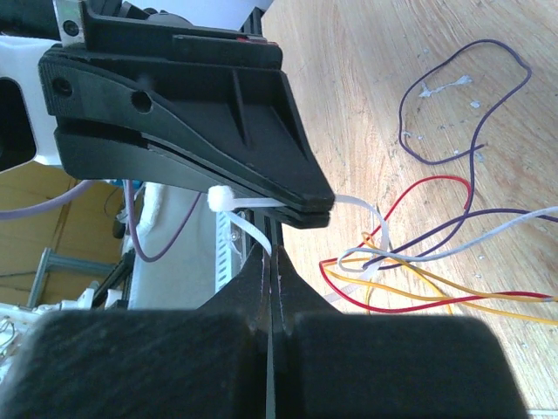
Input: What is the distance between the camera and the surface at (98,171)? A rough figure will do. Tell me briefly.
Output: In this image, the depth of the surface at (98,171) is roughly 15 cm.
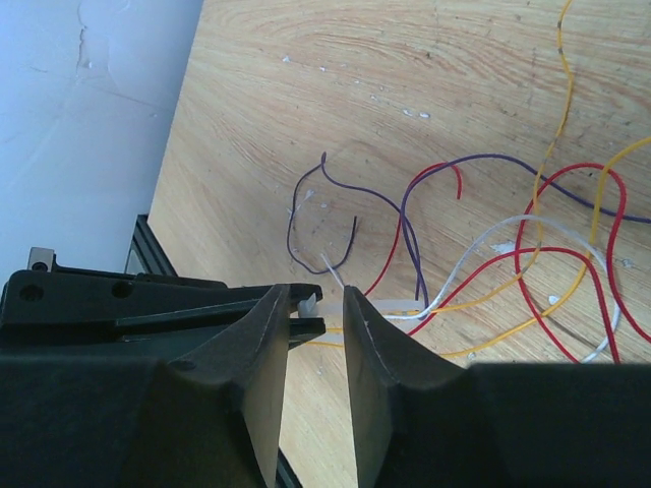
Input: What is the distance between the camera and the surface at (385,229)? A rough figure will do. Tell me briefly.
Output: In this image, the depth of the surface at (385,229) is roughly 28 cm.
